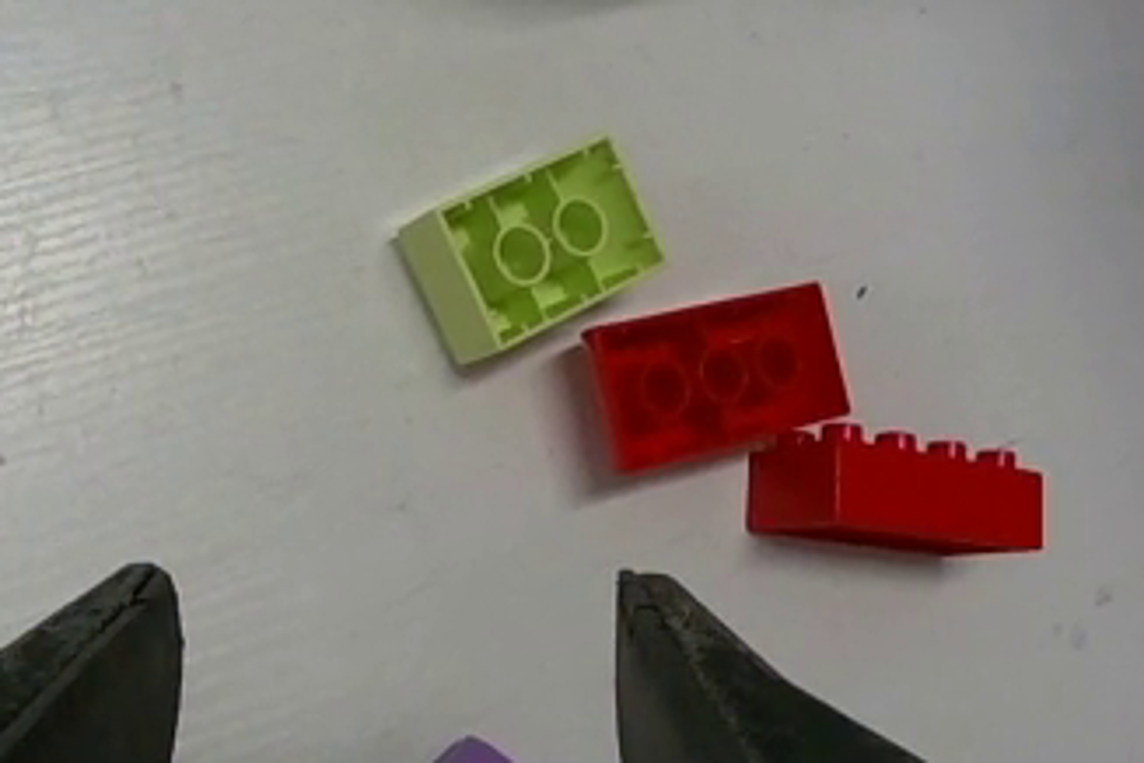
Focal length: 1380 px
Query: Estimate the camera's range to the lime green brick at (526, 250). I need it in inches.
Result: 11.4 inches
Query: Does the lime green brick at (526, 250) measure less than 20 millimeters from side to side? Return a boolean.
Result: false
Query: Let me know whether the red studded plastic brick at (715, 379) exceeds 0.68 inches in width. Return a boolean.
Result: true
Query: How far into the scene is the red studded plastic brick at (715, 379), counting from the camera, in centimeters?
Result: 30.6 centimeters
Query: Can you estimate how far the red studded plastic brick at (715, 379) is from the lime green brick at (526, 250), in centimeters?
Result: 5.3 centimeters
